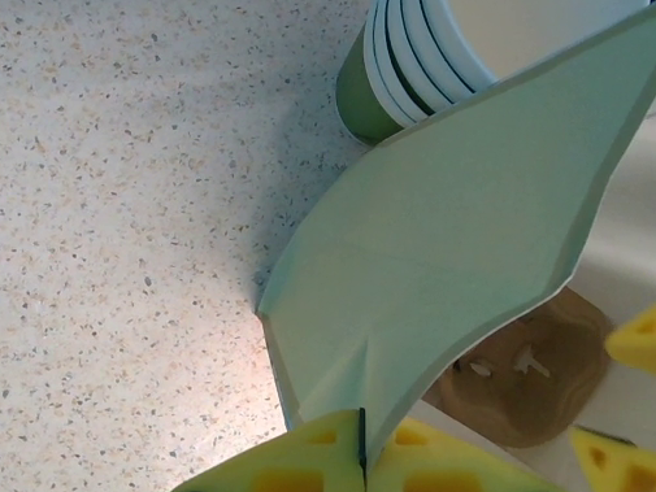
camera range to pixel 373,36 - 21.5 centimetres
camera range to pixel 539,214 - 9.0 centimetres
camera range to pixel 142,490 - 30.3 centimetres
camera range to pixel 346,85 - 28.5 centimetres
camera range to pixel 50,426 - 29.1 centimetres
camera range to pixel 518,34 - 16.7 centimetres
